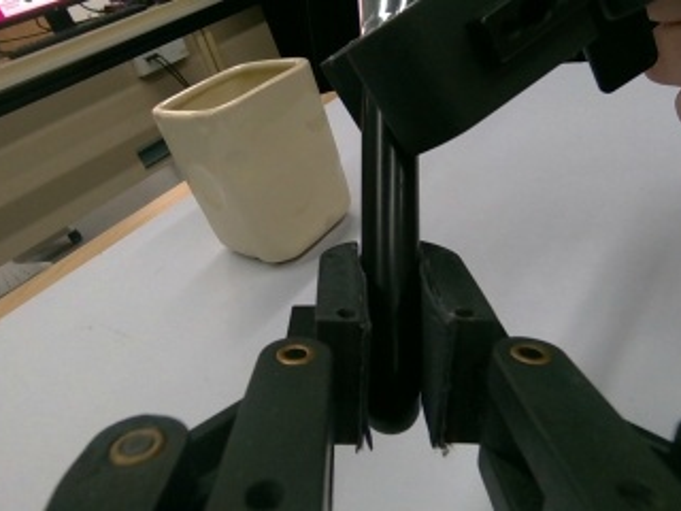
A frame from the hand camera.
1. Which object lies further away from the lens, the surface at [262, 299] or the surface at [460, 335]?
the surface at [262, 299]
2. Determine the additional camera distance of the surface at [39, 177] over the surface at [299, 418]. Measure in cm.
approx. 120.1cm
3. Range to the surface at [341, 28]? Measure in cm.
approx. 125.8cm
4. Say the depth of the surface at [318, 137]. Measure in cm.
approx. 28.3cm
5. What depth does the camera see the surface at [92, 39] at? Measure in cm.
approx. 115.9cm
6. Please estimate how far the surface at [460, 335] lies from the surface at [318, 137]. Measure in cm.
approx. 22.7cm
